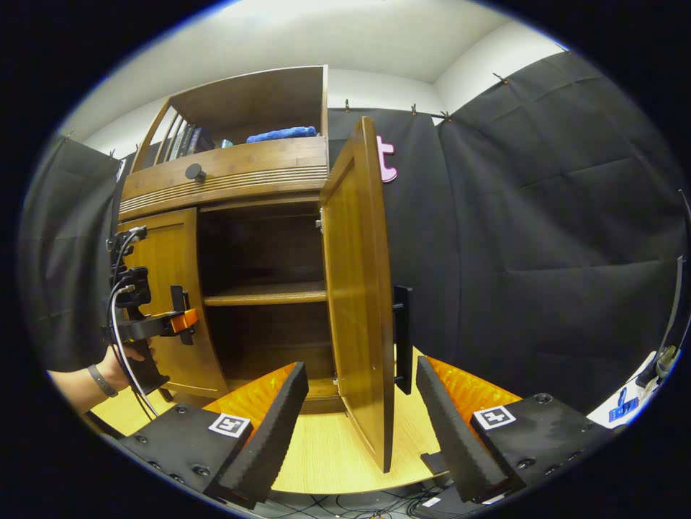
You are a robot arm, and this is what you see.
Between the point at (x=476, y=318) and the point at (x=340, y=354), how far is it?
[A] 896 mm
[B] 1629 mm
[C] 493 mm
A
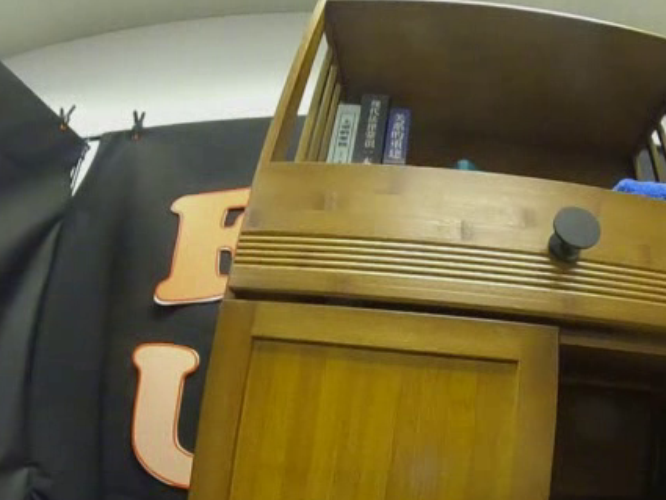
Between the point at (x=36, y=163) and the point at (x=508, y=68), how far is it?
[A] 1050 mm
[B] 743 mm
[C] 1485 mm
A
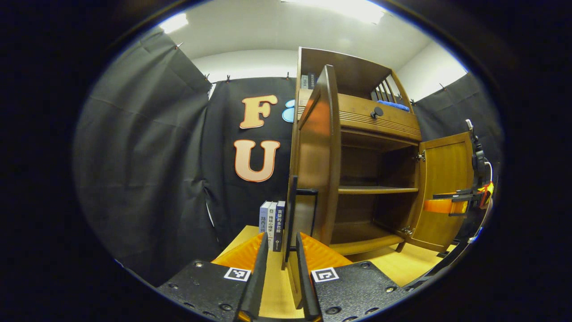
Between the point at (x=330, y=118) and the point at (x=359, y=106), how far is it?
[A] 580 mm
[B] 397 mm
B
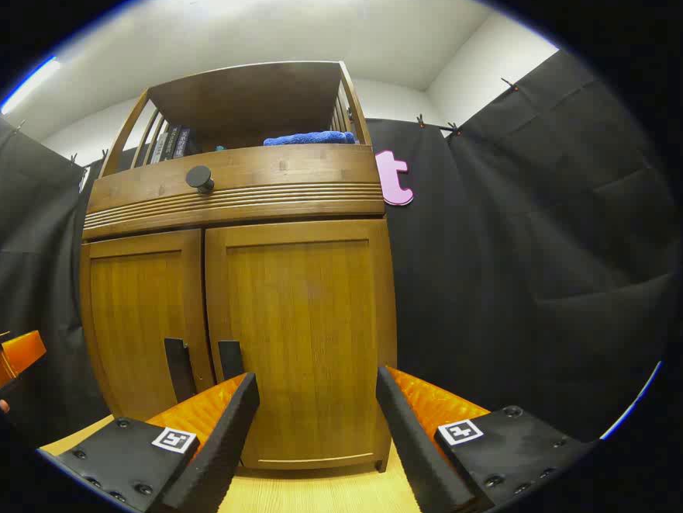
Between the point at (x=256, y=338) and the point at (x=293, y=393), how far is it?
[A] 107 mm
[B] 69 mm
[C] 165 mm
A
